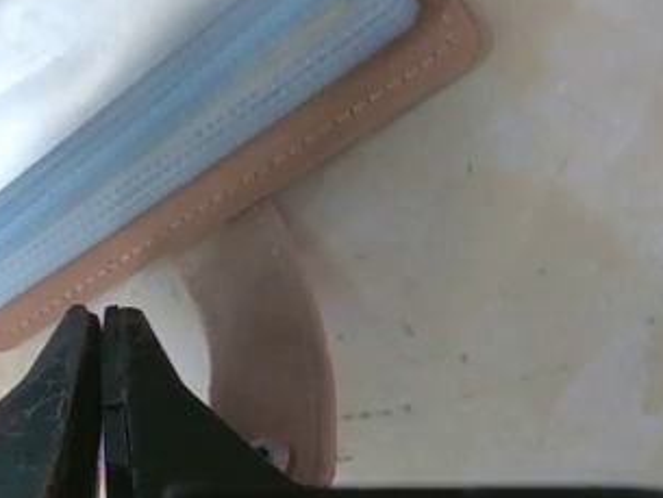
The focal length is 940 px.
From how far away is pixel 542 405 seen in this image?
0.515 feet

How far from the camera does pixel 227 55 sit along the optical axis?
0.132m

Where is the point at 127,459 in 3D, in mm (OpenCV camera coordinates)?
(-19, 19, 85)

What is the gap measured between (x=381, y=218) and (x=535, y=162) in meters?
0.024

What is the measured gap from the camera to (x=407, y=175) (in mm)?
149

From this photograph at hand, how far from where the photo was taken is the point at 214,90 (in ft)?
0.444

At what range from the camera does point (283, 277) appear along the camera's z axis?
6.07 inches

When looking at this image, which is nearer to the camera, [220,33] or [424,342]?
[220,33]

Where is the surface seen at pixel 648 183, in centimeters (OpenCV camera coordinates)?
(4.3, -0.9, 14.3)

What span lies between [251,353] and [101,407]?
5.1cm

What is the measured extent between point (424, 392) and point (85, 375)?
6.8 centimetres

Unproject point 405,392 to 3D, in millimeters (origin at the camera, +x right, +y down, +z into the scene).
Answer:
(11, 23, 161)

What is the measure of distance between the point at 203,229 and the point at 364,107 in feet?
0.110

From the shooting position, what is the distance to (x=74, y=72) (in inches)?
5.15

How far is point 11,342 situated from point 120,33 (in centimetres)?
7.3

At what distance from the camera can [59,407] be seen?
97 mm

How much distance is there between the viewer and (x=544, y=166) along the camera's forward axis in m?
0.145

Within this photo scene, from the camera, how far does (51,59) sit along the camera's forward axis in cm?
13.0

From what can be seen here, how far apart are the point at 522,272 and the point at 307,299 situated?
1.28 inches
